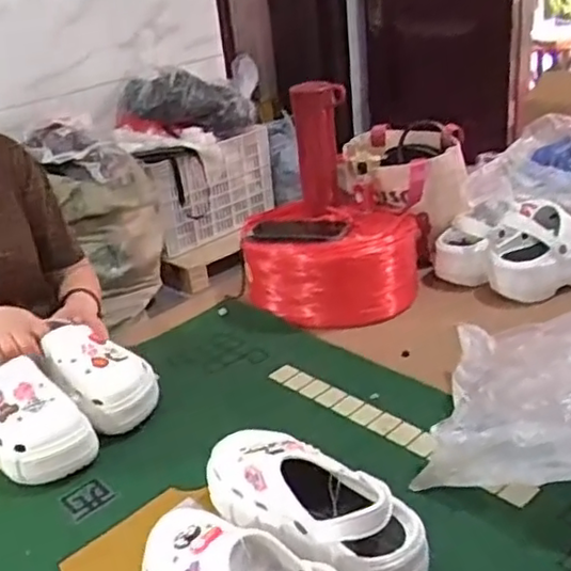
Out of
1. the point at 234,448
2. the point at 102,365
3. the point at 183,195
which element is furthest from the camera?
the point at 183,195

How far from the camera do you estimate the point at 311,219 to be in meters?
1.121

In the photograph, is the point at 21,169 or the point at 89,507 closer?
the point at 89,507

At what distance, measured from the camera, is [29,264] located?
3.902 feet

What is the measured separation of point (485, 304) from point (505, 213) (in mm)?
149

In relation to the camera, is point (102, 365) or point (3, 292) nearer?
point (102, 365)

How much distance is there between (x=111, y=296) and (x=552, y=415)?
186.3 cm

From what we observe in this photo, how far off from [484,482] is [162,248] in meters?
1.944

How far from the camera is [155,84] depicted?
271.6 cm

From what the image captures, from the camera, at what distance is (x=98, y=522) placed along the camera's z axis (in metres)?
0.773

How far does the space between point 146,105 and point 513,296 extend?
79.14 inches

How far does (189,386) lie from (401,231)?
41.4cm

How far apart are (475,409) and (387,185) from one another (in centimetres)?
48.9

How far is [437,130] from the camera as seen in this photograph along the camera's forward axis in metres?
1.192

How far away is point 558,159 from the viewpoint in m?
1.297

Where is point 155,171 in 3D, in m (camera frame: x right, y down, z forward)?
(-0.471, -0.412, 2.544)

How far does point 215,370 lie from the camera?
3.309ft

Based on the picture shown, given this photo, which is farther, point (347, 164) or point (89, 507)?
point (347, 164)

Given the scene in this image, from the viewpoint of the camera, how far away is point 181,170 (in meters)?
2.686

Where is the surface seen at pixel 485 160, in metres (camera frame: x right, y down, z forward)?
(0.422, -0.264, 1.516)

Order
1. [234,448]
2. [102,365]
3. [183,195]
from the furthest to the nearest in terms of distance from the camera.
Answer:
1. [183,195]
2. [102,365]
3. [234,448]

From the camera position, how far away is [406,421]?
0.902m

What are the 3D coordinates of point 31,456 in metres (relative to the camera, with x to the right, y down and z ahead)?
(-0.302, 0.203, 0.817)
